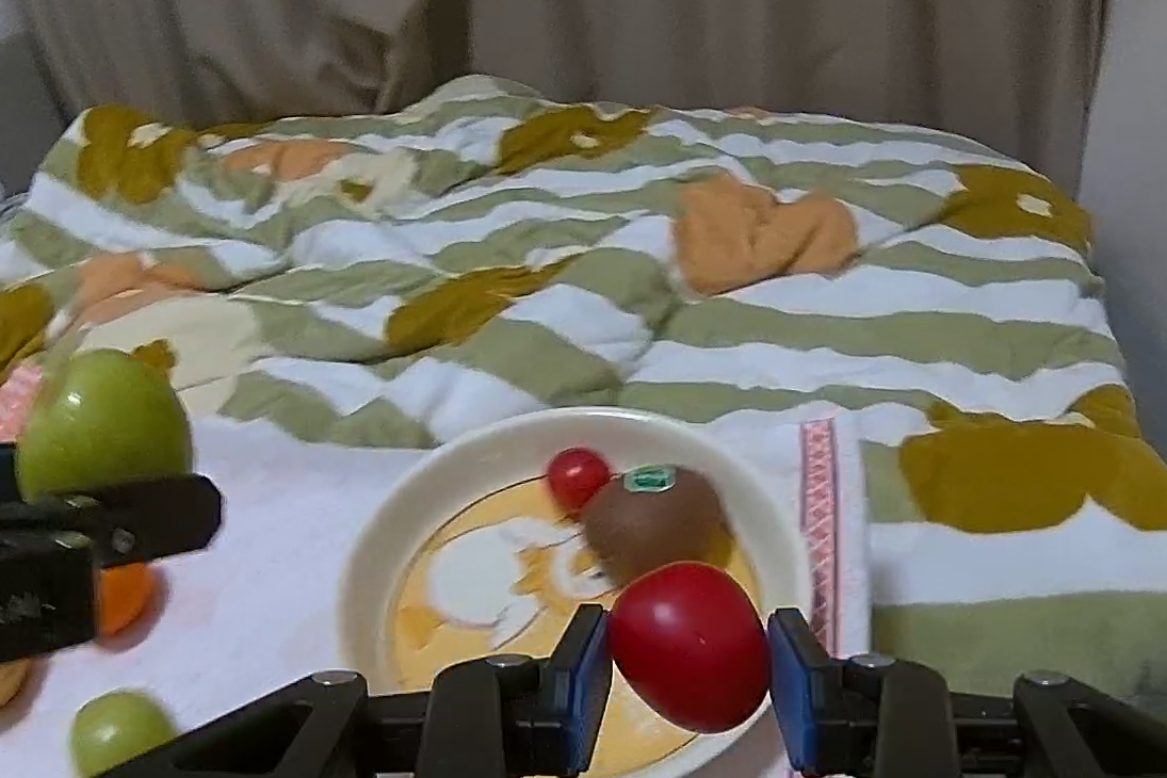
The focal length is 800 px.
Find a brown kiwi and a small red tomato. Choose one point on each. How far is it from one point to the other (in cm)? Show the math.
Brown kiwi: at (658, 520), depth ≈ 32.5 cm
Small red tomato: at (578, 473), depth ≈ 36.6 cm
Gap across the image ≈ 4.2 cm
Depth gap = 36.6 - 32.5 = 4.1 cm
Distance = √(gap across the image² + depth gap²) = √(4.2² + 4.1²) = 5.9 cm
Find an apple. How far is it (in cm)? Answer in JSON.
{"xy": [103, 421], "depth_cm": 14.9}
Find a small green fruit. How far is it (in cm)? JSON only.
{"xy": [117, 727], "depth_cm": 24.3}
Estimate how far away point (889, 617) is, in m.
0.482
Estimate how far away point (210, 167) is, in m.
0.999
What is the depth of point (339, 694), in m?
0.090
